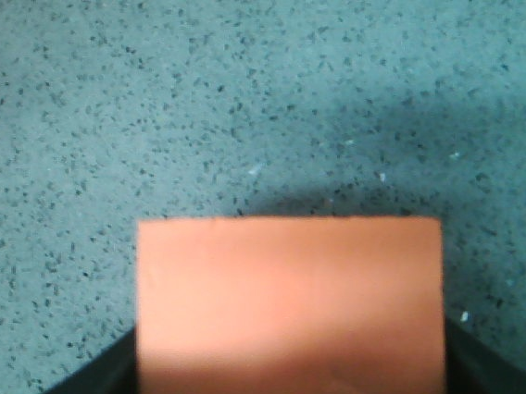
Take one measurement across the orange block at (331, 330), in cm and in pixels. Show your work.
Actual size ~ 6.0 cm
Endpoints: (137, 330), (443, 330)
Size in the image = 443 - 137 = 306 px
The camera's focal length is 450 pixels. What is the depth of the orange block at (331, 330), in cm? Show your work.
Distance = focal length * actual size / size in the image = 450 * 6.0 / 306 = 8.8 cm
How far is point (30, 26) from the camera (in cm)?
17.8
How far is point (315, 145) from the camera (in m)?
0.162
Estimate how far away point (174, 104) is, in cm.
16.8
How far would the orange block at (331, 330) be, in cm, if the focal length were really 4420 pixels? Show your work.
Distance = focal length * actual size / size in the image = 4420 * 6.0 / 306 = 86.7 cm
